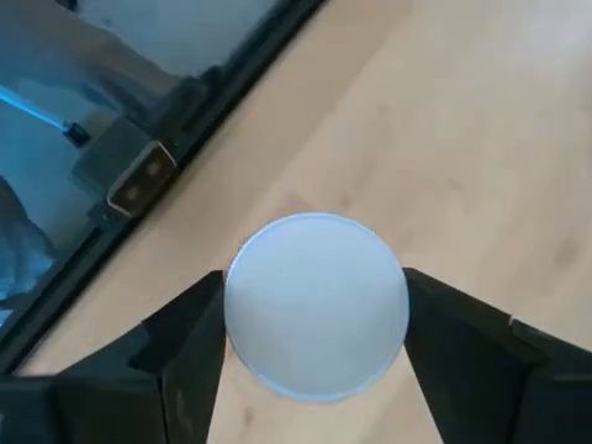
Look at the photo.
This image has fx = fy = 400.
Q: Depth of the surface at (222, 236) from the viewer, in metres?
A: Roughly 0.260 metres.
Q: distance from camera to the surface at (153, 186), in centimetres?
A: Roughly 23.7 centimetres.
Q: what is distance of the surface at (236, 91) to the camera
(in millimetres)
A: Roughly 270 millimetres.
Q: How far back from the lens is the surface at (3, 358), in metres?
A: Roughly 0.238 metres.
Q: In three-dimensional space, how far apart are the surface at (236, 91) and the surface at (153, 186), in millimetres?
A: Roughly 87 millimetres.
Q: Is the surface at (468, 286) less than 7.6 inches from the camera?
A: No.
